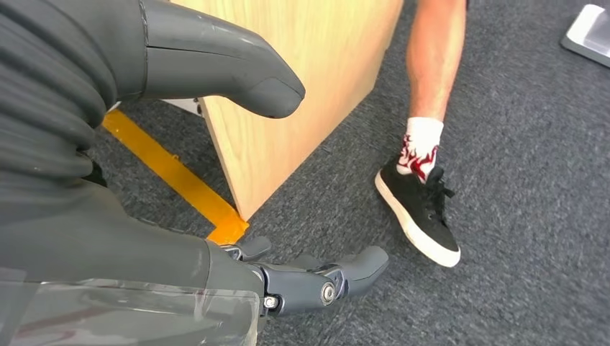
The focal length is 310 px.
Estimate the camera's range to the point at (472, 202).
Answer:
around 81.5 cm
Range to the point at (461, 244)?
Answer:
around 75.7 cm
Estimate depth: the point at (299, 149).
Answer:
around 75.8 cm
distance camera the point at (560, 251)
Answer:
around 76.3 cm
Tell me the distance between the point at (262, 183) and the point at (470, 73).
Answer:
around 83.4 cm
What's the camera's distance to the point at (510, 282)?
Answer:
around 72.0 cm
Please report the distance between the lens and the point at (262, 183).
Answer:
around 68.7 cm
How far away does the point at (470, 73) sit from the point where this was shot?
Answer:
around 104.7 cm
